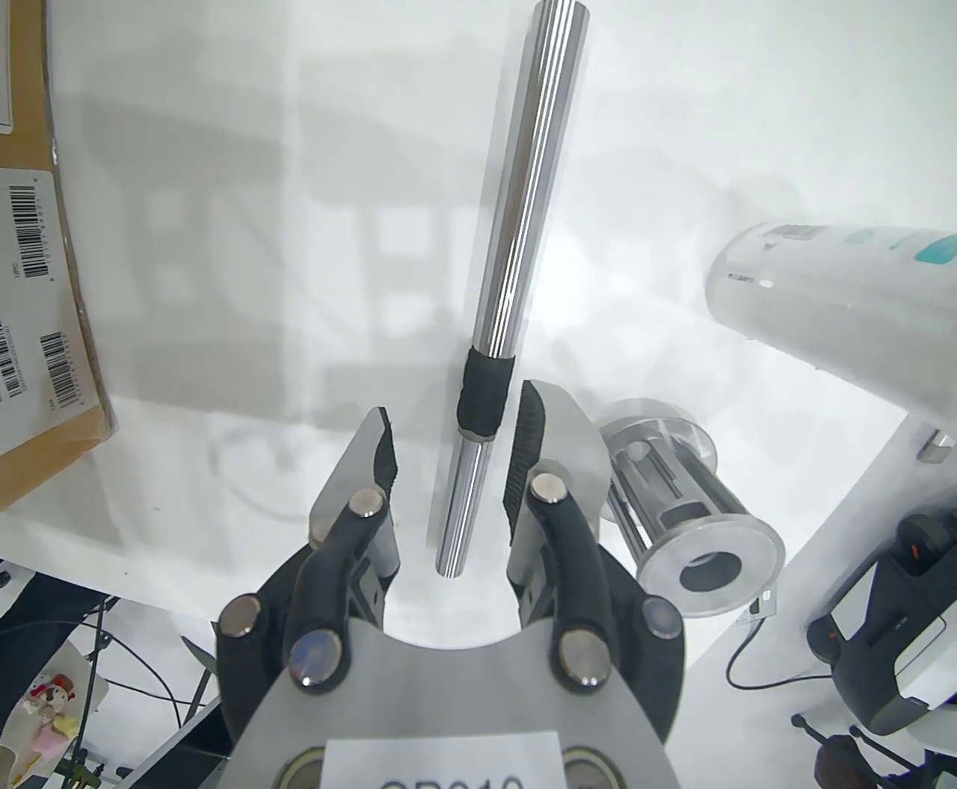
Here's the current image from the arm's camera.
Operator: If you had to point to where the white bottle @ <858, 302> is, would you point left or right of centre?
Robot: Right
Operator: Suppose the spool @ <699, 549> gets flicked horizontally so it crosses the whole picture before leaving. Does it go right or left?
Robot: Left
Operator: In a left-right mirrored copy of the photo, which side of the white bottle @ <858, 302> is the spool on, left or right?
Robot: Right
